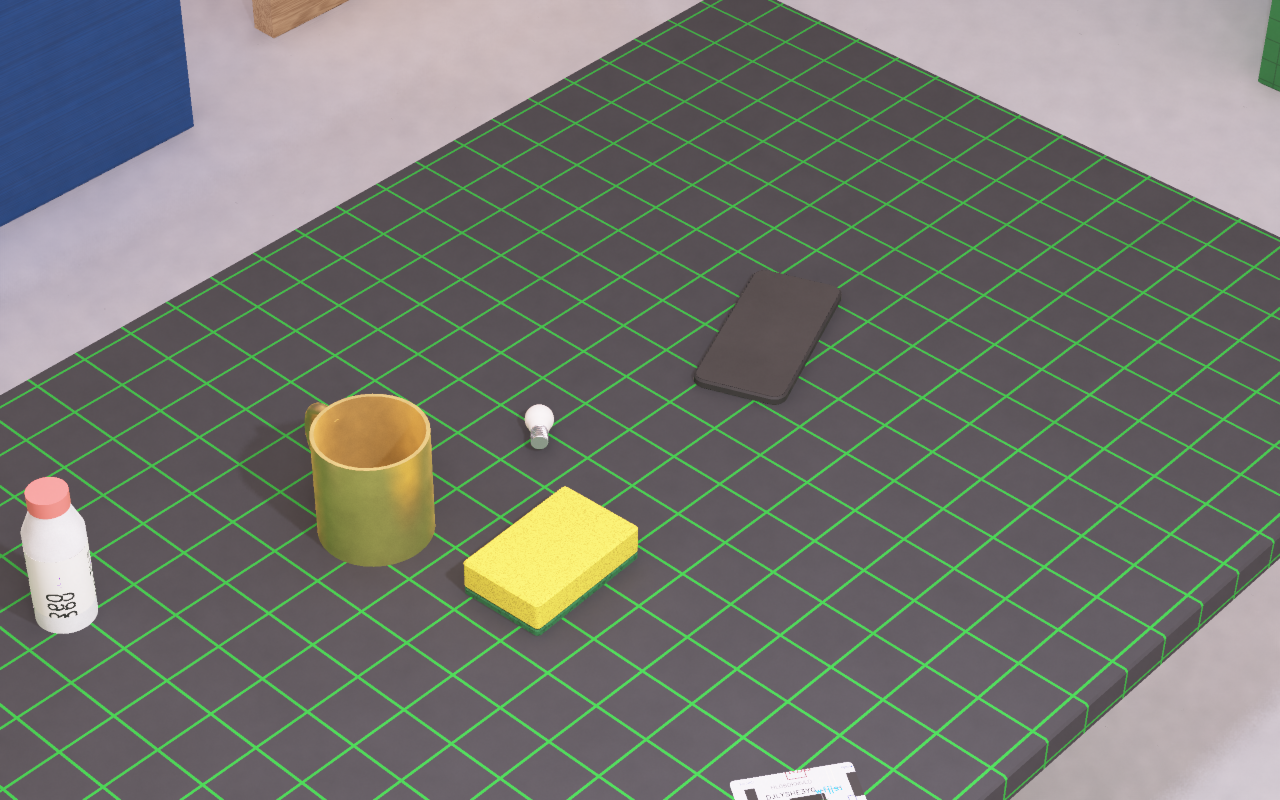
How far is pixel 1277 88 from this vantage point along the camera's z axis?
381.0 centimetres

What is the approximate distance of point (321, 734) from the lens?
1.903 m

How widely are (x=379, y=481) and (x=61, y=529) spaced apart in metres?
0.225

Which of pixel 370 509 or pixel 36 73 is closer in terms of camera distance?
pixel 370 509

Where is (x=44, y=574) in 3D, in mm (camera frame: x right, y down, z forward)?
(-416, 122, 1942)

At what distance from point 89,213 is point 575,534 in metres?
1.717

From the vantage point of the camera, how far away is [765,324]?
2.253 metres

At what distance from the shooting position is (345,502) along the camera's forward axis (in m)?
2.000

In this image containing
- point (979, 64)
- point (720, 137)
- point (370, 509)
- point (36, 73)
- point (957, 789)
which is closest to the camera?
point (957, 789)

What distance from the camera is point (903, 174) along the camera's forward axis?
7.992 feet

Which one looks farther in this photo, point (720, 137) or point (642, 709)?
point (720, 137)

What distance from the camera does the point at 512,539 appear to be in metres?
2.013

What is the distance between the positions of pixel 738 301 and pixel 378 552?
41.6 centimetres

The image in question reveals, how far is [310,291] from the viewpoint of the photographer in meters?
2.296

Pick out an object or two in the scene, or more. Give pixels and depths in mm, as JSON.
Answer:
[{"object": "mug", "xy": [371, 498], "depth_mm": 1994}, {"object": "bulb", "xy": [539, 425], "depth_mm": 2135}]

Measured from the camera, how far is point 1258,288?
2310 millimetres

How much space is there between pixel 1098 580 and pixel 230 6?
225.3cm

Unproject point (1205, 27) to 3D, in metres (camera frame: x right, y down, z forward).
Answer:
(0.803, -0.529, 3.945)
